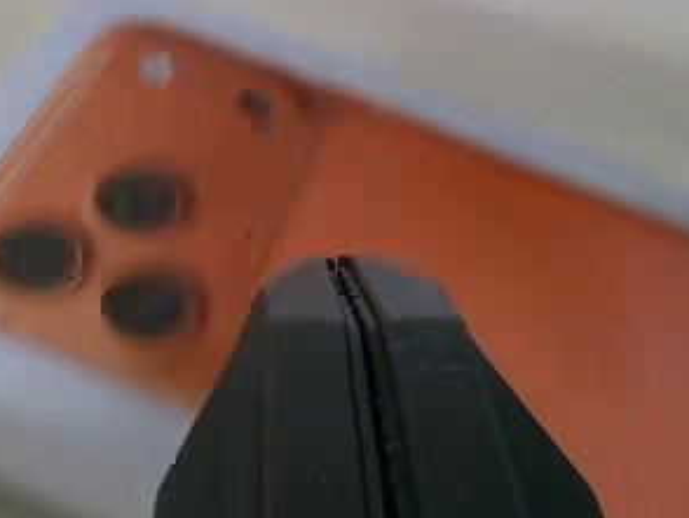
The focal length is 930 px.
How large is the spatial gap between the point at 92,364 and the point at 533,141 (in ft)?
0.31

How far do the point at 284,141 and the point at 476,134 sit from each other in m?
0.04

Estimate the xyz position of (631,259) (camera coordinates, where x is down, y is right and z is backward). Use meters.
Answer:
(0.000, 0.048, -0.160)

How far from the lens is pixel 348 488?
0.205 ft

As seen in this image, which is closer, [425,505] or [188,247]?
[425,505]

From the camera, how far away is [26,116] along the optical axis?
14.9cm

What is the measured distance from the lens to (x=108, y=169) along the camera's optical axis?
0.14 m

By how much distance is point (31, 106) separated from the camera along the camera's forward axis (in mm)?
151

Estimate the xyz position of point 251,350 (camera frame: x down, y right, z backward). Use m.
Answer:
(0.007, -0.008, -0.075)

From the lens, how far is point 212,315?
0.13 m

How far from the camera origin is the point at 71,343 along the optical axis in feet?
0.40

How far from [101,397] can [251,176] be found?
48mm

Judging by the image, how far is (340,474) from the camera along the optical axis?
6.3 cm

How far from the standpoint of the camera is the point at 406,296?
82mm

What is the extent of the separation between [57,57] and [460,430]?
122 mm

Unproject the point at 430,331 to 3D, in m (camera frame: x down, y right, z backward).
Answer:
(0.006, 0.007, -0.077)

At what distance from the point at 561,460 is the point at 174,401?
63 millimetres

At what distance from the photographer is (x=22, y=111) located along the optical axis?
0.15m
